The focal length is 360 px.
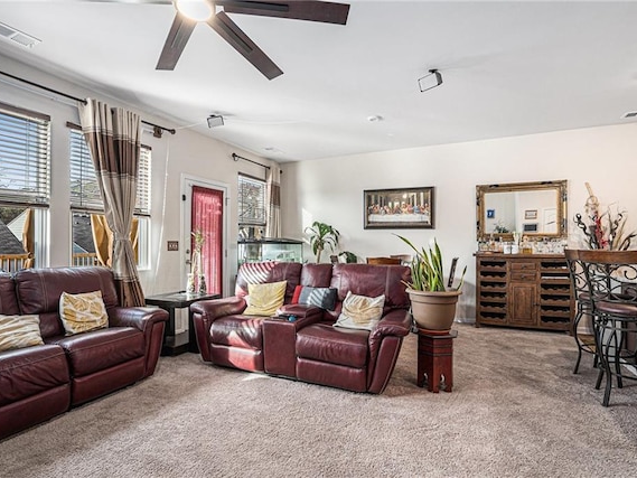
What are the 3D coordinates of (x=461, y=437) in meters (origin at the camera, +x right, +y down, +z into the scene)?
(0.86, 1.19, 2.13)

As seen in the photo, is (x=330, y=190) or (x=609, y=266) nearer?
(x=609, y=266)

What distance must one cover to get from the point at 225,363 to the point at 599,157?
532cm

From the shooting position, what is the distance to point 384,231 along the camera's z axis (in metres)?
5.98

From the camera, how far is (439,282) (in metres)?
2.72

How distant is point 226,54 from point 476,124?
329 centimetres

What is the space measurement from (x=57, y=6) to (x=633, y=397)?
15.9 ft

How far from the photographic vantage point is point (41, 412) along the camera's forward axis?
2.25 metres

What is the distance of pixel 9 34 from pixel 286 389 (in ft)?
11.1

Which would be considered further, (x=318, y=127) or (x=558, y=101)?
(x=318, y=127)

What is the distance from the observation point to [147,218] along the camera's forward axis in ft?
14.0

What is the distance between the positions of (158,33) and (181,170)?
2283 mm

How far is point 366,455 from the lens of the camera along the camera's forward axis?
196 cm

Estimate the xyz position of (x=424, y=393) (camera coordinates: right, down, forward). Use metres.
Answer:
(0.82, 1.19, 2.74)

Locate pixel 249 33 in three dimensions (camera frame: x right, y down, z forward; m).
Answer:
(-0.51, -1.52, 2.63)

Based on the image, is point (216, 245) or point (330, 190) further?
point (330, 190)

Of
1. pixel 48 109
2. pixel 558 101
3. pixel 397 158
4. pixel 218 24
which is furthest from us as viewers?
pixel 397 158

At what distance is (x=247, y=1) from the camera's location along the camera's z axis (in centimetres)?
185

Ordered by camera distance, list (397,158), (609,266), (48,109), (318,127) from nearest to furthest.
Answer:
(609,266)
(48,109)
(318,127)
(397,158)

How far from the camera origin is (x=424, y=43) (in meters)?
2.72

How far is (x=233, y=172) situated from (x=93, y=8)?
3.35m

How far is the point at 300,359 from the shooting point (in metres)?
2.93

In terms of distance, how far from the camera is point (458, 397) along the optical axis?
266 centimetres
